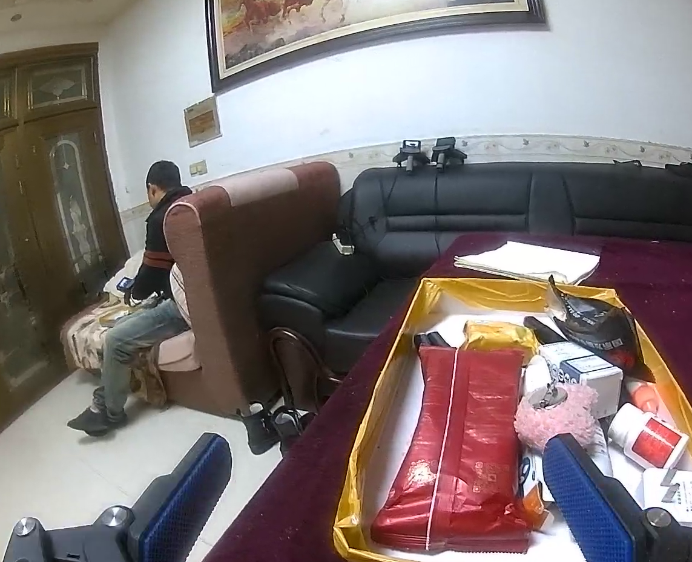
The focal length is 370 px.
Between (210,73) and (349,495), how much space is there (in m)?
2.436

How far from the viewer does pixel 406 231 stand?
1.539m

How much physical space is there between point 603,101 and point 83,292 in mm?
3434

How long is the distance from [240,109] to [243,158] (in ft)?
1.016

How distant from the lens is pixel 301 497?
209mm

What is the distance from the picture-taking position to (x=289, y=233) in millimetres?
1498

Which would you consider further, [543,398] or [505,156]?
[505,156]

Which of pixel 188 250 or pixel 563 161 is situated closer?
pixel 188 250

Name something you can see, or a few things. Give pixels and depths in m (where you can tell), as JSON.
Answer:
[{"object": "seated person", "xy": [143, 291], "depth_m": 1.581}, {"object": "red packet", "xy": [458, 436], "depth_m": 0.187}, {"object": "black sofa", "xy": [503, 224]}, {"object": "black bag", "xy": [600, 327], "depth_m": 0.226}, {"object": "gold-rimmed tray", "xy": [399, 429], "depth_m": 0.241}]

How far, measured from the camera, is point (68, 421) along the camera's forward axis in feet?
4.542

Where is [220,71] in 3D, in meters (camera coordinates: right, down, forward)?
(-0.779, -1.293, 1.918)

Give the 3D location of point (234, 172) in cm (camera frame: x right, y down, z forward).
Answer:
(-68.6, -67.5, 215.3)

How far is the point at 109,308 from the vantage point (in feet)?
6.316

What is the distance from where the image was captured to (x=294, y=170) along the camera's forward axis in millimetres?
1594

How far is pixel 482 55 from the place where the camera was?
141.2cm

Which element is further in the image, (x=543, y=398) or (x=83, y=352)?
(x=83, y=352)

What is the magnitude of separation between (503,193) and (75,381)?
8.898 feet

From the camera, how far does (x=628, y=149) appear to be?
126.5cm
